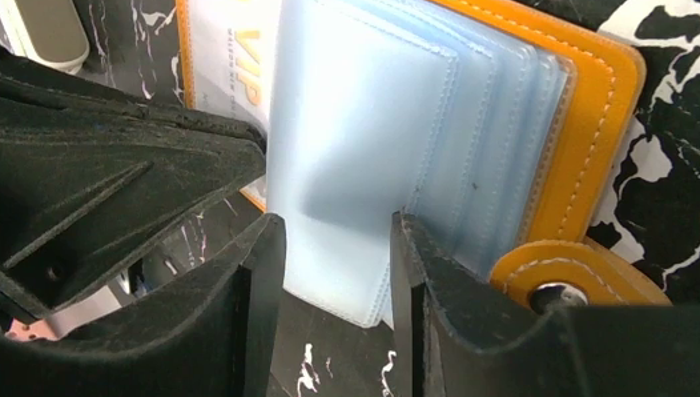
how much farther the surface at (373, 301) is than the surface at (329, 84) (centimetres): 3
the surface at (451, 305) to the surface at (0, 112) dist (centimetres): 13
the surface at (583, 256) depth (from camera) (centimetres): 11
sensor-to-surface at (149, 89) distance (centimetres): 26
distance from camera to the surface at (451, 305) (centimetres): 8
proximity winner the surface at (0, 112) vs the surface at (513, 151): surface at (513, 151)
